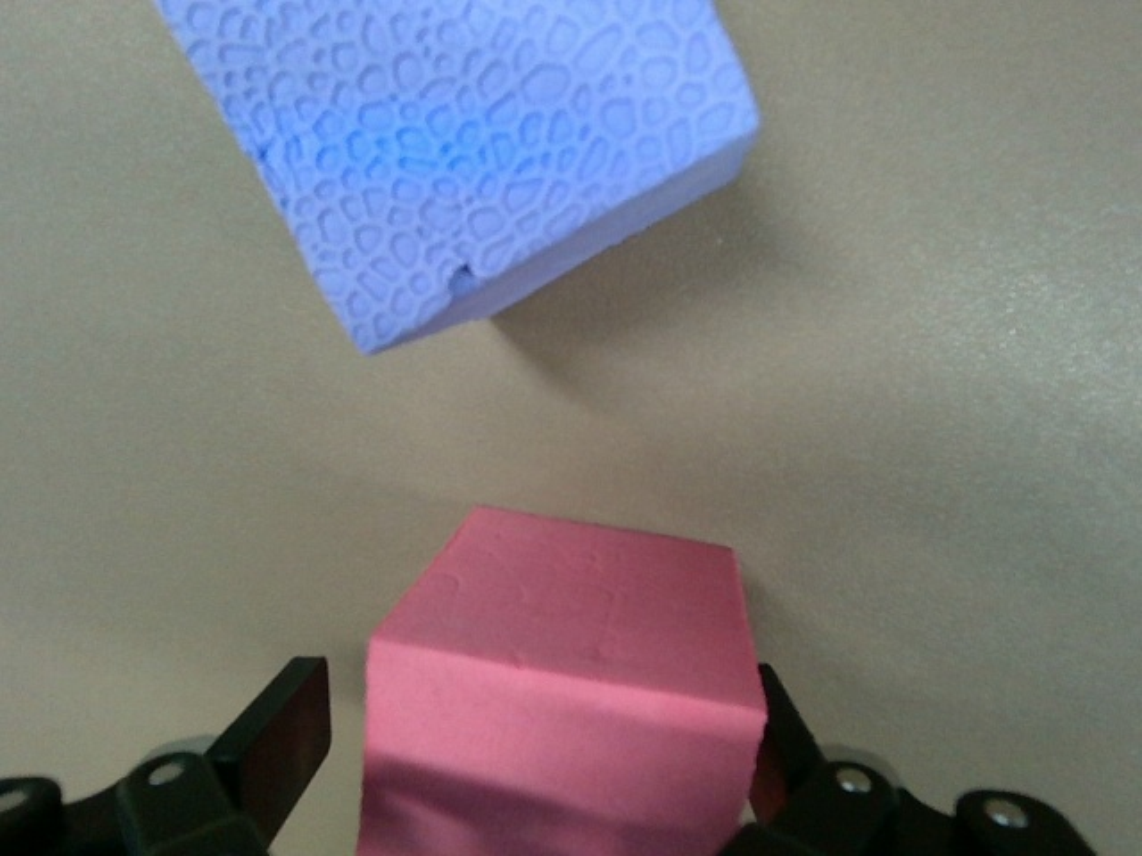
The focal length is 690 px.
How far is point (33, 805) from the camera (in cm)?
9.7
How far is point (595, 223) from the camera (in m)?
0.087
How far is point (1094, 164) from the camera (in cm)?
12.8
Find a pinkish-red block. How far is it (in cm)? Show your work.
Location: (564, 703)
Edges: (368, 682), (757, 682)
Apparent size = 757 − 368 = 389 px
True size ≈ 5.9 cm
Distance from the camera = focal length × true size ÷ apparent size = 690 × 5.9 ÷ 389 = 10.5 cm
